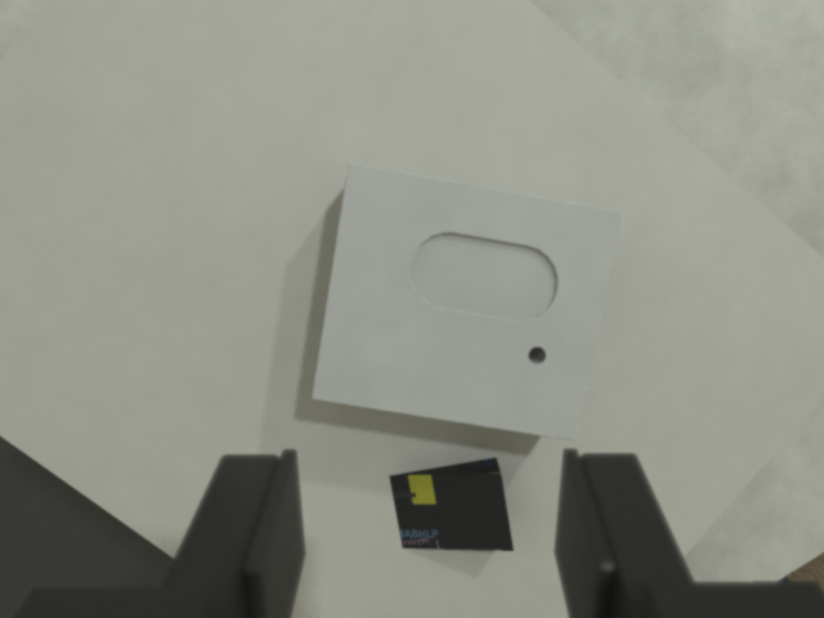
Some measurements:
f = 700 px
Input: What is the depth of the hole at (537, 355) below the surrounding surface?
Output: 16 mm
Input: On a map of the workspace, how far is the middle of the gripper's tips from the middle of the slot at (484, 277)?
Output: 34 mm
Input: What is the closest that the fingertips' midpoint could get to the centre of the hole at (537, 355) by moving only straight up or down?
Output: 59 mm
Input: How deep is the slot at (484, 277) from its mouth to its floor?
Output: 3 mm
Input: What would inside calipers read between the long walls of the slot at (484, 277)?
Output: 38 mm
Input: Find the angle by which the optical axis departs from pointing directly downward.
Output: 8 degrees
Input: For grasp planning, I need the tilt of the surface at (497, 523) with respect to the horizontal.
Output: 22 degrees
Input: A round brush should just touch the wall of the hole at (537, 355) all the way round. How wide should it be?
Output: 9 mm
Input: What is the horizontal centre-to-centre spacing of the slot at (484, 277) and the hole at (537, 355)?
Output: 47 mm
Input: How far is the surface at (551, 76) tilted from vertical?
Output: 90 degrees
